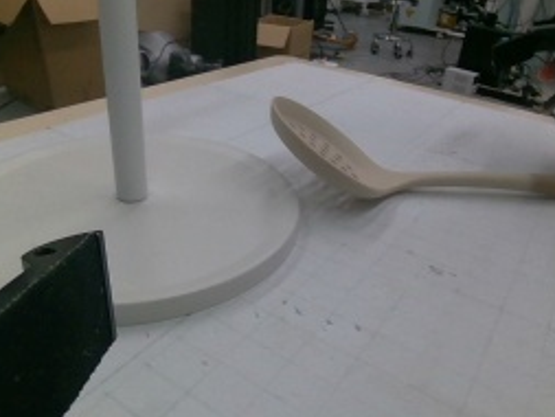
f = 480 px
Measured in 3D, the distance from the point at <457, 172> to the point at <380, 40> is 382 centimetres.
The range from the camera to the point at <198, 88> is 56 centimetres.
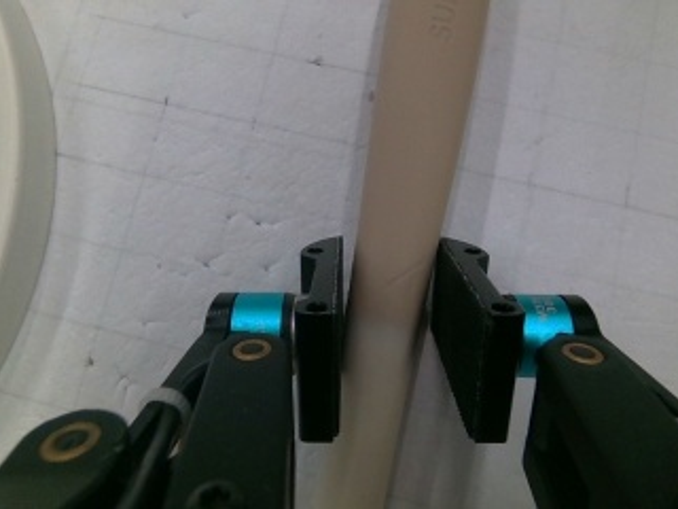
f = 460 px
Measured in 3D, the distance from the point at <189, 317> to the point at <109, 363> is 2 centimetres.
The range from the camera to the point at <494, 340> is 7 centimetres.
